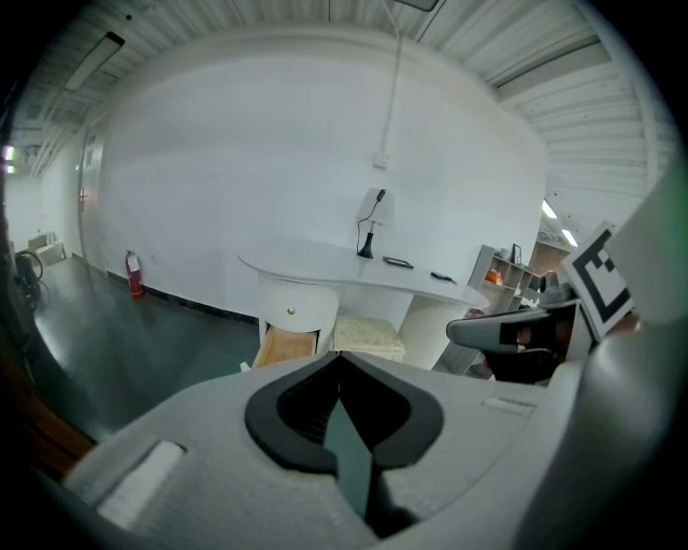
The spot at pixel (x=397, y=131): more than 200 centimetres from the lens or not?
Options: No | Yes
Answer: No
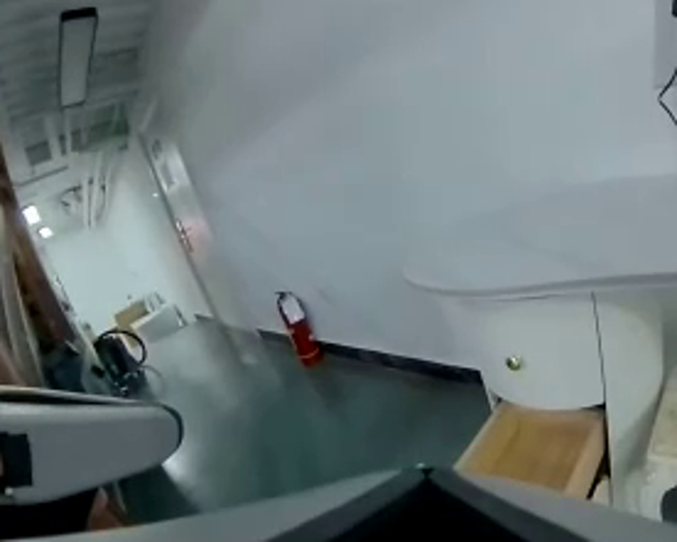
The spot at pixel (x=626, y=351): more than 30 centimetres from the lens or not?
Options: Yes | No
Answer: Yes
